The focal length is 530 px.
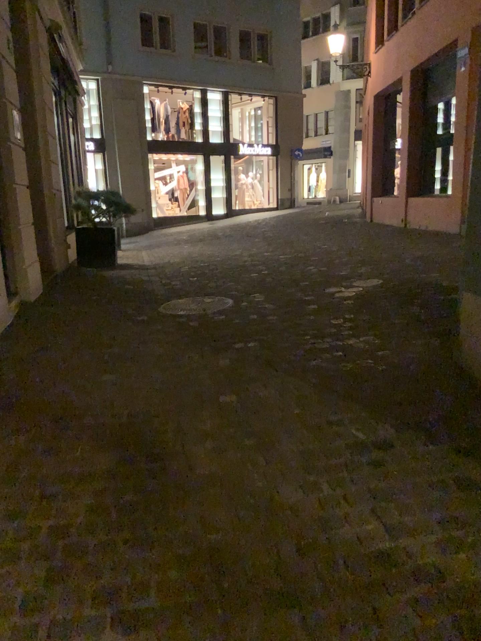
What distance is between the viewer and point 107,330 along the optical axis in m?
4.11

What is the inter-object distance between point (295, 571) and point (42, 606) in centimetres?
78

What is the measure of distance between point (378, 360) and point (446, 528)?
1434 mm

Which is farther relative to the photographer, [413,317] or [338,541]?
[413,317]

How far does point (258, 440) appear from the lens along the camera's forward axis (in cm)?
248

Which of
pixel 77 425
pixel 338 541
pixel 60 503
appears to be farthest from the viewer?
pixel 77 425

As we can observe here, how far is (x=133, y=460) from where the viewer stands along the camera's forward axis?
2.32 metres

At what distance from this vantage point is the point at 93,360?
3467 millimetres

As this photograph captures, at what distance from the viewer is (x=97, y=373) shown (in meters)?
3.26

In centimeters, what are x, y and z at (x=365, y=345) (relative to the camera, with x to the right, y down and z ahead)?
(83, 21, 349)

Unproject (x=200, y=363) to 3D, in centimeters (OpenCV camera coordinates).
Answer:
(-25, 32, 341)

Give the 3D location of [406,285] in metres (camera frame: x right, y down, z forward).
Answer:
(1.51, -0.25, 4.84)

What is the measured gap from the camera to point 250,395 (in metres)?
2.91

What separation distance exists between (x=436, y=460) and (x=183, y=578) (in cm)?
118

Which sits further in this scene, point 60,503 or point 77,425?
point 77,425

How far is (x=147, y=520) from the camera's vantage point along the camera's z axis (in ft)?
6.42

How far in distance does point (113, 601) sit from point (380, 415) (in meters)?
1.53

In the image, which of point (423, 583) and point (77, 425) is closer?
point (423, 583)

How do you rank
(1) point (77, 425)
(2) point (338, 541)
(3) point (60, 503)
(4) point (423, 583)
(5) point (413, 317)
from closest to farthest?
1. (4) point (423, 583)
2. (2) point (338, 541)
3. (3) point (60, 503)
4. (1) point (77, 425)
5. (5) point (413, 317)

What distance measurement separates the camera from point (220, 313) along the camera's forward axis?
4.52 m

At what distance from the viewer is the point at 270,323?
13.6 feet

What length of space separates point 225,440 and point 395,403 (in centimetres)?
91

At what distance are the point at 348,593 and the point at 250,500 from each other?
21.2 inches
